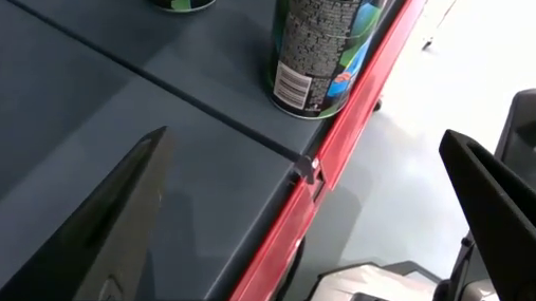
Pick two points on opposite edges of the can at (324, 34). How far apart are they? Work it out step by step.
Physical size: about 6.0 cm
Opposite edges: (273, 25), (369, 42)
Apparent size = sqrt((369 - 273)^2 + (42 - 25)^2) = 97 px
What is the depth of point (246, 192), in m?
0.22
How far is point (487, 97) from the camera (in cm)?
158.9
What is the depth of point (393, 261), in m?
1.16
